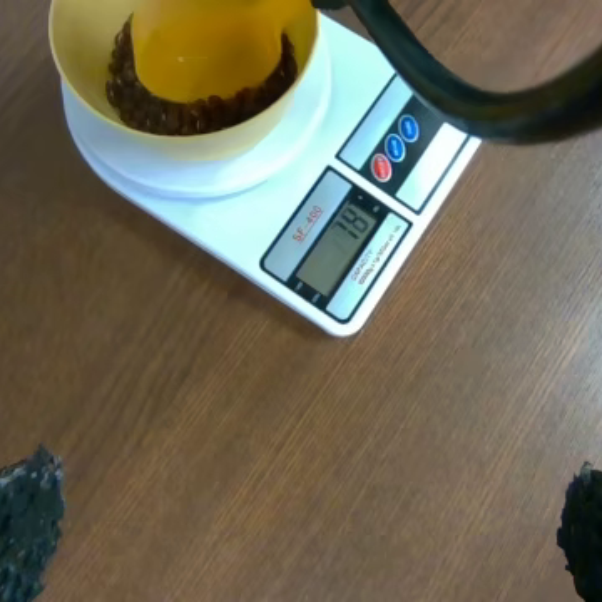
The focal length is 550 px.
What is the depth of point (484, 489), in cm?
28.1
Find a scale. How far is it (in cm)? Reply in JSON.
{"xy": [311, 211], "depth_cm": 28.8}
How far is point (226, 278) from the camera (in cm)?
30.1
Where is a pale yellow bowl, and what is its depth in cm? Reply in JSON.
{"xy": [81, 56], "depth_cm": 24.5}
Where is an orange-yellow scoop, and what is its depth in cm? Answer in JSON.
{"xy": [208, 40], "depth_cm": 25.6}
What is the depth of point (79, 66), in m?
0.24
